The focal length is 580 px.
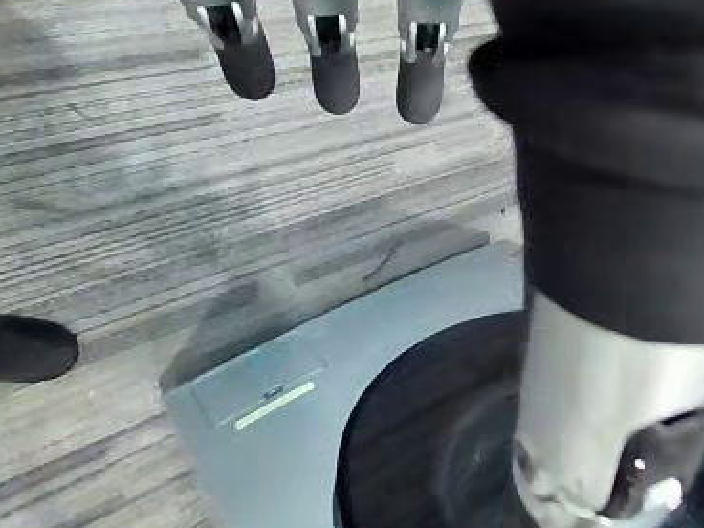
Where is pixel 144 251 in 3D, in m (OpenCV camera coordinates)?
(-0.228, -0.014, 0.652)

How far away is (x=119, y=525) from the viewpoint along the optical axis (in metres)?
0.74

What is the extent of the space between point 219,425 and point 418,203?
400 mm

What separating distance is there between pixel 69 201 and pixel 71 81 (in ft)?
0.39

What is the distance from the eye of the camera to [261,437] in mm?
606

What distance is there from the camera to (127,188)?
0.62 metres

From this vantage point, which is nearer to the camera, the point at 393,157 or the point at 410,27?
the point at 410,27

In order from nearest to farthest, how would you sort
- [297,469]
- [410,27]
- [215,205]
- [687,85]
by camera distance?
[687,85] → [410,27] → [297,469] → [215,205]

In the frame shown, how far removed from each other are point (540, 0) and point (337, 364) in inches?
25.83

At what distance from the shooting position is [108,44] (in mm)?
568

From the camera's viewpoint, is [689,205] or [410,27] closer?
[689,205]

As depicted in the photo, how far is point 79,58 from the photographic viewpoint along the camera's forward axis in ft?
1.84

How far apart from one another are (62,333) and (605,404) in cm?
65.2

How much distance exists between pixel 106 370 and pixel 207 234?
186 millimetres

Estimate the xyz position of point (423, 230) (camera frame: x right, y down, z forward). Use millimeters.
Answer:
(105, -50, 848)

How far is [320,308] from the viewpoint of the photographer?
80.1 cm

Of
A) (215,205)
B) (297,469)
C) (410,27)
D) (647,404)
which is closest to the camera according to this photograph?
(647,404)

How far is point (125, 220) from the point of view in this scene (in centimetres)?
63.2

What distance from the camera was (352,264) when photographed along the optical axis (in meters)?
0.80

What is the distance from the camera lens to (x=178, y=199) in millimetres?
652

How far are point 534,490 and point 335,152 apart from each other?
26.43 inches

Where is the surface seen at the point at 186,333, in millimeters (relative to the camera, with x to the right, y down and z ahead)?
(-198, 83, 710)

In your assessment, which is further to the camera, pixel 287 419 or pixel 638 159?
pixel 287 419
